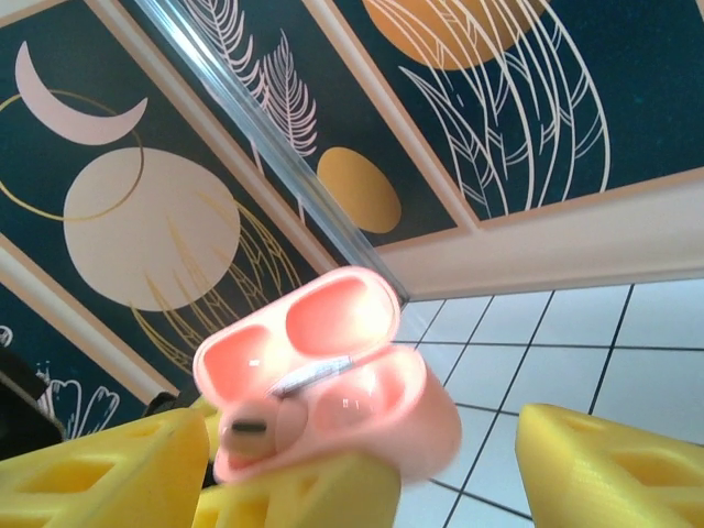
Please report the distance between the lens and the salmon charging case located at x=330, y=407. Reply in plain English. -> Somewhere near 10.1 cm.
Along the viewing direction, how far away is the surface at x=550, y=353? Reply in plain English. -> The depth is 51.5 cm.
Tell me: the surface at x=366, y=477 or the surface at x=151, y=163, which is nearer the camera? Reply in plain English. -> It's the surface at x=366, y=477.
how far is it the salmon charging case located at x=330, y=407 to the surface at x=672, y=206
Reply in plain English. -> My estimate is 51.3 cm.
Say whether the surface at x=19, y=69 sits closer to the lens than the surface at x=672, y=206 does. Reply YES or NO. -> NO
What's the camera depth reading for the surface at x=515, y=140? Reply in plain English. -> 51.8 cm.
Please tell me the depth of the surface at x=318, y=157 as seen from the camera. Reply in plain English. -> The surface at x=318, y=157 sits about 75.7 cm away.
what is distance between the surface at x=515, y=140 and the surface at x=318, y=157
Reply in plain English. -> Somewhere around 35.1 cm.
